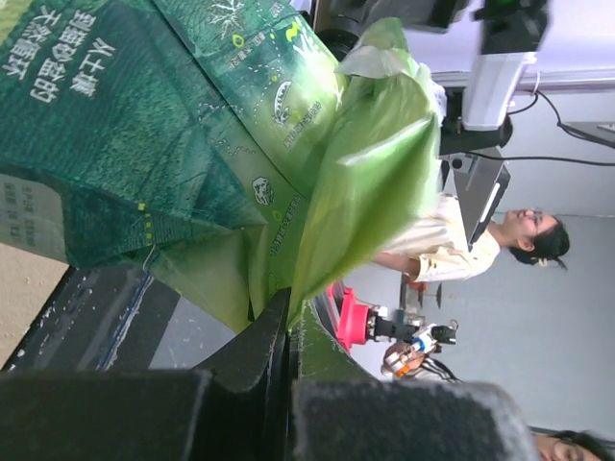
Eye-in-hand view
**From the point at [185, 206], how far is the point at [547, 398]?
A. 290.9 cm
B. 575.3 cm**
A.

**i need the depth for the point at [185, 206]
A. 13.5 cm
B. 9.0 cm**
A.

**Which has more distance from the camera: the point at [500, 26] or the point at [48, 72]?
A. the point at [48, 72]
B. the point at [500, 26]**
B.

